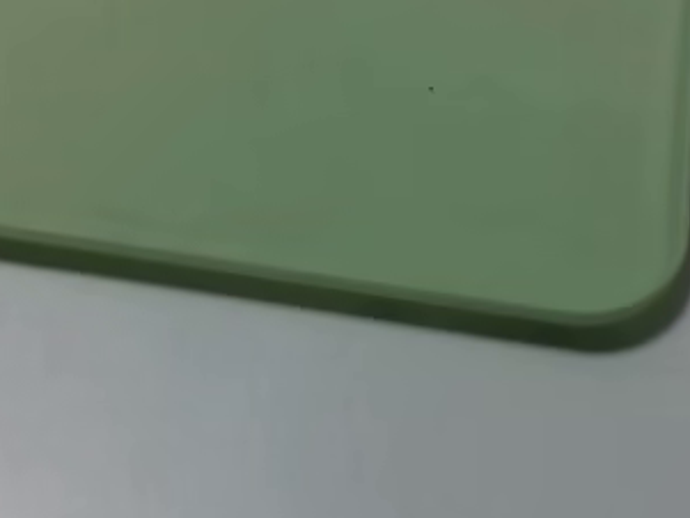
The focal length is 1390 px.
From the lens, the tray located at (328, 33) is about 0.46 m away.
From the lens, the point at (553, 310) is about 0.40 m away.
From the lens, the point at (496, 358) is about 0.39 m away.
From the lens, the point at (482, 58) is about 0.45 m away.
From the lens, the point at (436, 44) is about 0.45 m away.
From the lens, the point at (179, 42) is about 0.46 m away.
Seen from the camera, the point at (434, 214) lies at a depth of 0.42 m.
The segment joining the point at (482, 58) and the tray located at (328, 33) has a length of 0.05 m.
